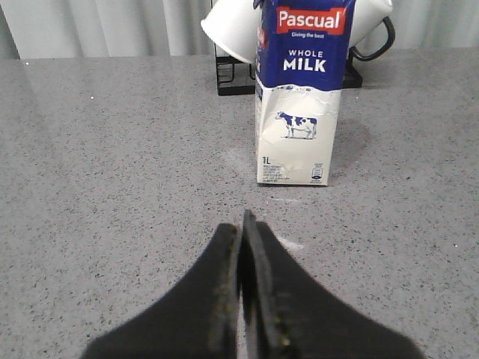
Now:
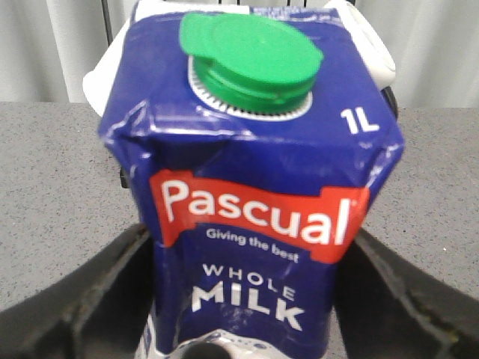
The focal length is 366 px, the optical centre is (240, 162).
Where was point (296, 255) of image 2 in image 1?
[322, 35]
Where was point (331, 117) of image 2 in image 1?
out of view
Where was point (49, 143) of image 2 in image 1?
[167, 76]
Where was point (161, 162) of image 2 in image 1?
out of view
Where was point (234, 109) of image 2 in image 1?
out of view
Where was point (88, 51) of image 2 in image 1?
[185, 17]
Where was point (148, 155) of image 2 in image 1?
out of view
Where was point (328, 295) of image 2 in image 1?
[335, 51]
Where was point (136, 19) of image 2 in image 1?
out of view
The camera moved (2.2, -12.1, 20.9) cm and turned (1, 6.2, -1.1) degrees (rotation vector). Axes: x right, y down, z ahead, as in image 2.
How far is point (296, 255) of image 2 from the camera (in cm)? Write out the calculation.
In image 1: (322, 35)
Lens distortion: small
With the camera's turn undone = (322, 35) rotated by (-1, -6.2, 1.1) degrees = (283, 46)
Shift in y = 46 − 255 = -209 px
Pixels from centre = 46 − 162 = -116 px
Depth = (focal length × move down − pixels from centre × move ahead) ÷ shift = (366 × (-12.1) − (-116) × 20.9) ÷ (-209) = (-4428.6 − (-2424.4)) ÷ (-209) = -2004.2 ÷ (-209) = 9.6 cm
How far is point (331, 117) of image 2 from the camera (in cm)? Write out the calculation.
In image 1: out of view, so can't triangulate
Depth ≈ 7.9 cm
